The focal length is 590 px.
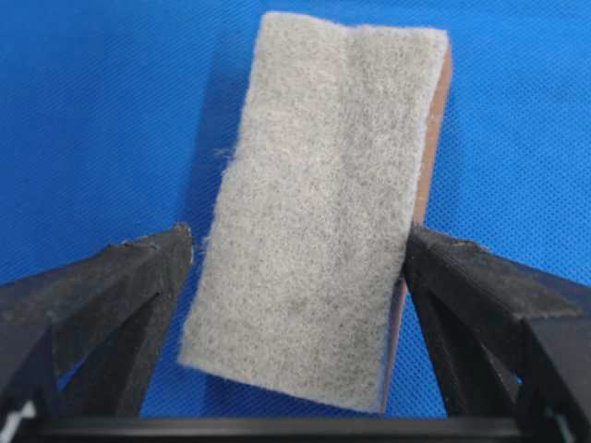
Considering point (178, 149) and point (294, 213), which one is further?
point (178, 149)

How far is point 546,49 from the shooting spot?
0.562 ft

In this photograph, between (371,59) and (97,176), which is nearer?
(371,59)

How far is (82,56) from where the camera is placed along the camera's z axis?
0.200 metres

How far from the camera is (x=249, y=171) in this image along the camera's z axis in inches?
5.85

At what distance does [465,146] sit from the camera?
179 millimetres

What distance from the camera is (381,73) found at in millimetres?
146

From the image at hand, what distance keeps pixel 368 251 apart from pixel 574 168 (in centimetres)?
6.9

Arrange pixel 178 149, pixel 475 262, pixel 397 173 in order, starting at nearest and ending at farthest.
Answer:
pixel 475 262, pixel 397 173, pixel 178 149

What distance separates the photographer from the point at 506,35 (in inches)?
6.87

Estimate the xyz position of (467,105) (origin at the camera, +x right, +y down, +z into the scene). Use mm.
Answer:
(55, -34, 178)

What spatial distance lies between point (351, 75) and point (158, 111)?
0.245ft

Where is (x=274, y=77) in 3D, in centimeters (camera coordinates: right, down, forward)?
(-0.3, -3.6, 15.0)

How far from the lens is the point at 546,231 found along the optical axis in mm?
168

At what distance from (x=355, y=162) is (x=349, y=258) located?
0.079 feet

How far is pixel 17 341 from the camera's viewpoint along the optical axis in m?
0.091

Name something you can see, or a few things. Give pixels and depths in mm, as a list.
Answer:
- sponge (322, 203): 146 mm

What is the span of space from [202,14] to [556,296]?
147mm
